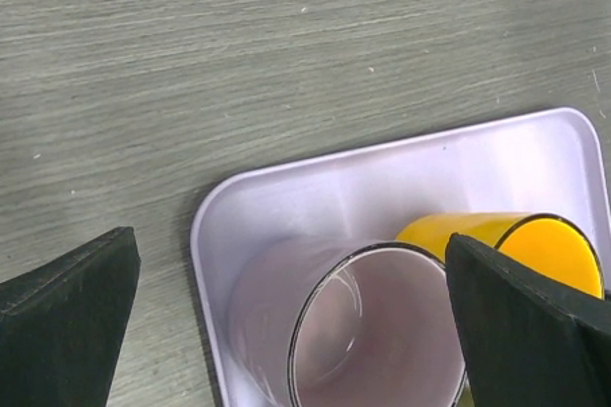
**Straight-line from the fingertips, is the bright yellow mug @ (x=545, y=241) further than 7 centimeters away? True or false?**
true

**camera fixed. does the lavender rectangular tray @ (x=528, y=163) move left or right to get centred horizontally?**
left

**Looking at this image, is the gripper to the left of the mauve cup @ (x=344, y=332)? True or false?**
true

